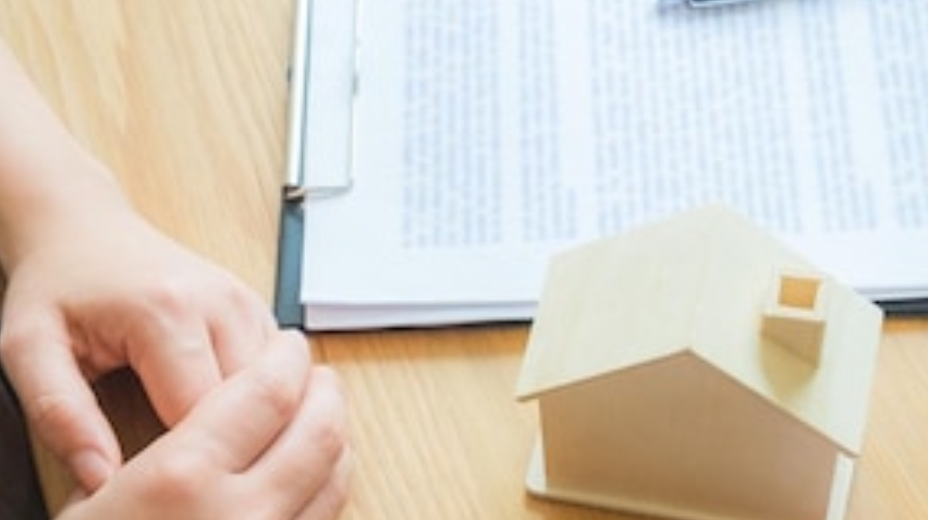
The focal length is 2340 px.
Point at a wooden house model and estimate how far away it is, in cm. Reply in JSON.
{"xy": [700, 377], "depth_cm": 73.5}
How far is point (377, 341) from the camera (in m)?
0.83
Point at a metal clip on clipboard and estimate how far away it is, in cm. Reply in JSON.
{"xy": [321, 80], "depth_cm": 88.3}
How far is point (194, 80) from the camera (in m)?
0.89
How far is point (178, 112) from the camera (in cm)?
88.4
